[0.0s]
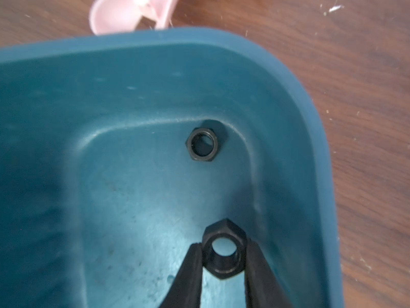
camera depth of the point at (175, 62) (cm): 7.7
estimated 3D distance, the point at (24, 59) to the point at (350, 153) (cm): 18.6
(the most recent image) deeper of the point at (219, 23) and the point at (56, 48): point at (219, 23)
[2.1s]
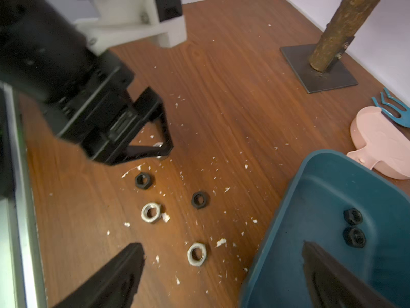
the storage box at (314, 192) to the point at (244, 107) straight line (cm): 19.6
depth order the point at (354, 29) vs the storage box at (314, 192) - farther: point at (354, 29)
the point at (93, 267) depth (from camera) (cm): 22.1
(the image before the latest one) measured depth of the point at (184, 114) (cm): 12.4
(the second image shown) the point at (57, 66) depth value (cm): 12.1
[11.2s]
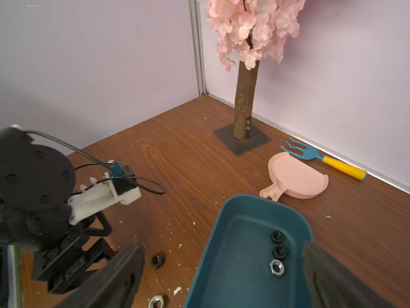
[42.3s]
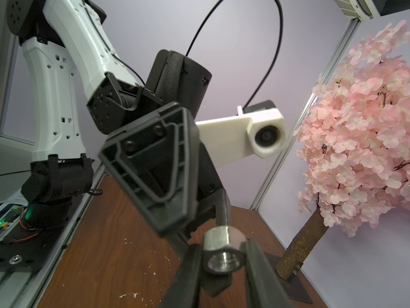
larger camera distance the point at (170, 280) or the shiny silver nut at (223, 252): point at (170, 280)
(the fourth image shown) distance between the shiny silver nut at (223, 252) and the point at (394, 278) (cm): 64.5
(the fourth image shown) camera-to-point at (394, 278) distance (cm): 41.6
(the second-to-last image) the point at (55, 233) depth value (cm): 22.0
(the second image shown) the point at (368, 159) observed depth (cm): 29.2
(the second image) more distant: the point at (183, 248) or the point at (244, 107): point at (244, 107)
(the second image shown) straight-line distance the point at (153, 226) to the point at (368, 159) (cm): 38.1
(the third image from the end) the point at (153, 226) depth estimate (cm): 24.4
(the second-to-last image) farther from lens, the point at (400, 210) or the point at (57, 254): point at (400, 210)
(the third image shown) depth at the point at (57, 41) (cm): 50.8
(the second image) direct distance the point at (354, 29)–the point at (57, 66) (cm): 47.1
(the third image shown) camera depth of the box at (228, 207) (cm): 34.9
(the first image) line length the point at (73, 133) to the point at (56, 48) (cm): 6.7
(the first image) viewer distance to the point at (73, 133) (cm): 12.4
